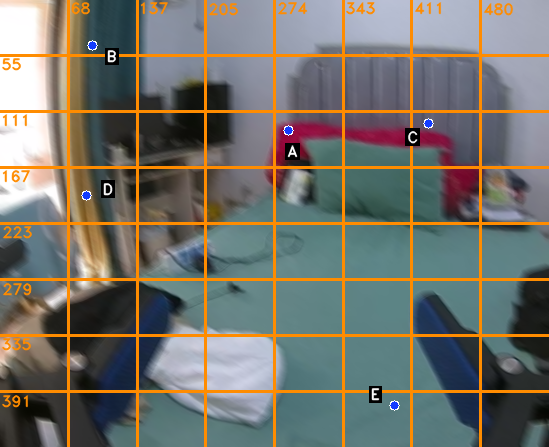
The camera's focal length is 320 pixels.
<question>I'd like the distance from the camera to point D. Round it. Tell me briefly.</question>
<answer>Maybe 5 ft.</answer>
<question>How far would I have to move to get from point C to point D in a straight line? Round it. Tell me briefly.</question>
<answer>Close to 7 ft.</answer>
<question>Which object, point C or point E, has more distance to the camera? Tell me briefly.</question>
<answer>Point C, by depth.</answer>
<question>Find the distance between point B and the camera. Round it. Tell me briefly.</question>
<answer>Maybe 5 ft.</answer>
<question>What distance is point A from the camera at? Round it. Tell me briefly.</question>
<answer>It's 6 ft away.</answer>
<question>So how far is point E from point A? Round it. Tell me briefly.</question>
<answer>About 5 ft apart.</answer>
